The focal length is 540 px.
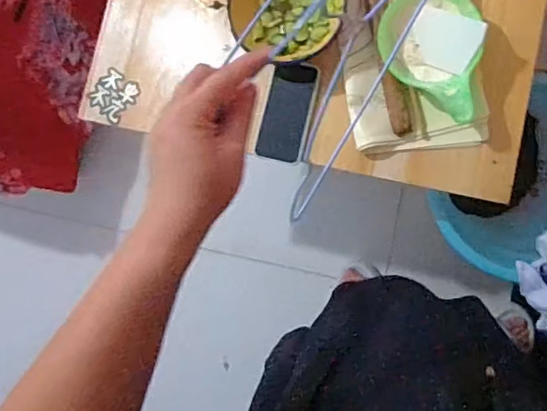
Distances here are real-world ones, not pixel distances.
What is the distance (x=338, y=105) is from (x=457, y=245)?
0.314 m

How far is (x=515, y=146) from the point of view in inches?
28.58

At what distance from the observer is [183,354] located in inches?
55.19

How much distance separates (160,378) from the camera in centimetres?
140.5

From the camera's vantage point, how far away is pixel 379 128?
77.4 cm

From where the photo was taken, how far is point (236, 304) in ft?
4.642

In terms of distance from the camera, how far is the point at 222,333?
1425 mm

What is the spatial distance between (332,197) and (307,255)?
0.531 feet

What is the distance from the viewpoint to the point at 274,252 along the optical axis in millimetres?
1412

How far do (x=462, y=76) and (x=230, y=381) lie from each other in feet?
3.252

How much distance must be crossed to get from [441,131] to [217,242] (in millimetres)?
768

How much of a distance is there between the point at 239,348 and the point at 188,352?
0.119 meters

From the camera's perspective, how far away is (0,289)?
5.695 ft

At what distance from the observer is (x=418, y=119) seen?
77.0 centimetres

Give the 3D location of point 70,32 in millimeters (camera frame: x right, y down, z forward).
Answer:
(-462, -412, 1329)

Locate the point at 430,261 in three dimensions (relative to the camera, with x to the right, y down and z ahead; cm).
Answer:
(38.4, 13.2, 127.1)

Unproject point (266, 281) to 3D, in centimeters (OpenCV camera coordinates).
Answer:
(-0.5, 18.6, 141.7)
